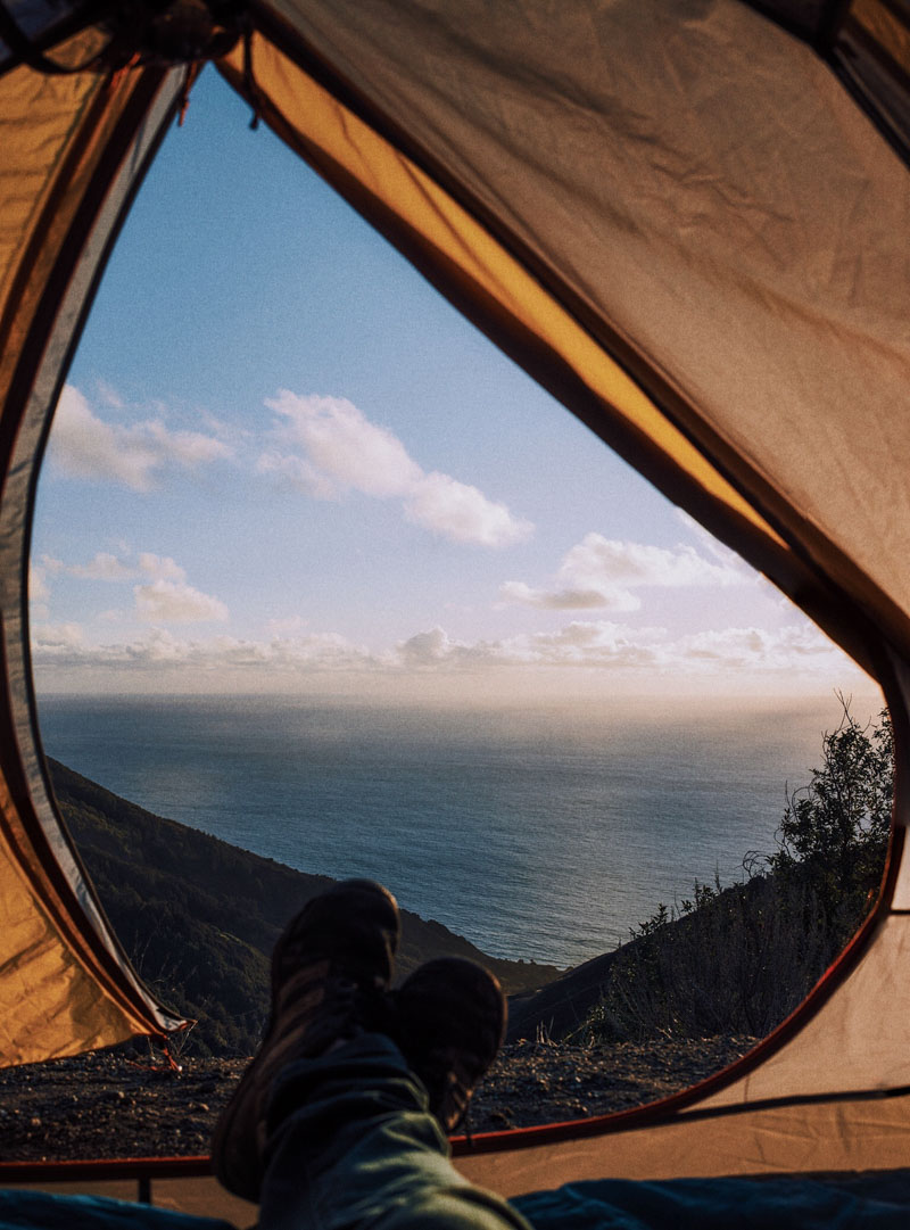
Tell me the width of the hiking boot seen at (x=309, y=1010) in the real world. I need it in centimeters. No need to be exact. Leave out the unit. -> 10
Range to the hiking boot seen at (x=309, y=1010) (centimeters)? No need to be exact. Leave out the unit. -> 89
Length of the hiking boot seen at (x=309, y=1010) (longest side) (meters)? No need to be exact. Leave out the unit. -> 0.28
